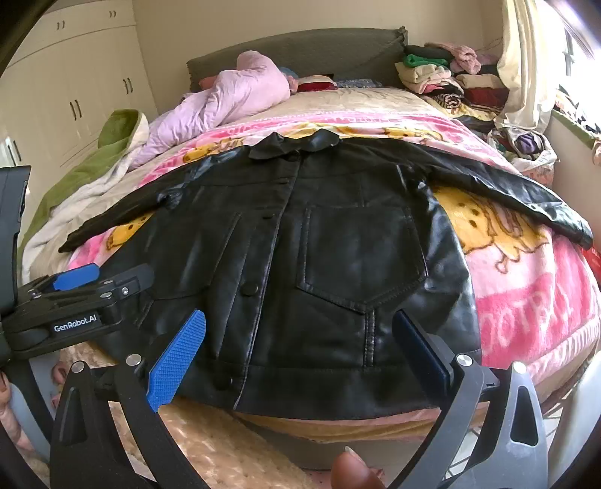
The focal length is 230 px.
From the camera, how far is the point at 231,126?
83.4 centimetres

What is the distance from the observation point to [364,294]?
0.667 ft

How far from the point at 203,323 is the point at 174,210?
0.34 meters

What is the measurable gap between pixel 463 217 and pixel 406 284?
0.523 ft

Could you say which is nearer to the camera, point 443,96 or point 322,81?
point 443,96

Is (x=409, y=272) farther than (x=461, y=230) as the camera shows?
No

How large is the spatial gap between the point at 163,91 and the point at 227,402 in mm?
3208

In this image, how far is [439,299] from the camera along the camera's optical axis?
0.18 m

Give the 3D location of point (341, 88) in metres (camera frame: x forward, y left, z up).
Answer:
(1.448, -0.328, 1.205)

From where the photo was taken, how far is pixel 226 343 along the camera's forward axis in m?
0.19

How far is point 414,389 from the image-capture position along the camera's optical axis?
13.5cm

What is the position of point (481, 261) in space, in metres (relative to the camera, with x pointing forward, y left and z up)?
(0.210, -0.218, -0.018)

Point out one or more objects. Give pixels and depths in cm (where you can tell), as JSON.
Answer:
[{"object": "jacket", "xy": [319, 211], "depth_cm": 30.2}, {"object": "curtain", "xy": [526, 68]}]

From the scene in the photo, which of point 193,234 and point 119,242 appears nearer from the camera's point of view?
point 193,234

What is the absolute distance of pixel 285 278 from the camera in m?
0.23

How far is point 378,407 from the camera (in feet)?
0.44

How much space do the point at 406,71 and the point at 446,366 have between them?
203.8 centimetres

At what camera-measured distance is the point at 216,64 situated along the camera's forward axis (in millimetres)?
1667
